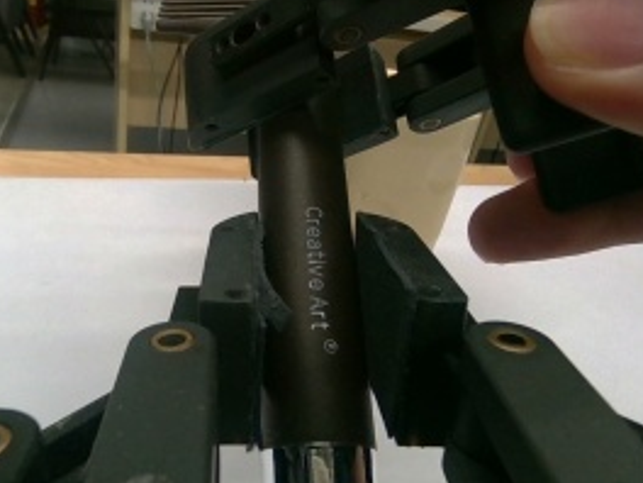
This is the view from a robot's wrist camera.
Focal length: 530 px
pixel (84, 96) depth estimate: 229.2cm
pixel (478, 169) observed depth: 57.8cm
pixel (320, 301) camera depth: 8.4cm
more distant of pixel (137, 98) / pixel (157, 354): pixel (137, 98)
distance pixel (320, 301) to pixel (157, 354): 2.8cm
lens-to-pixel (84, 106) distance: 218.1cm
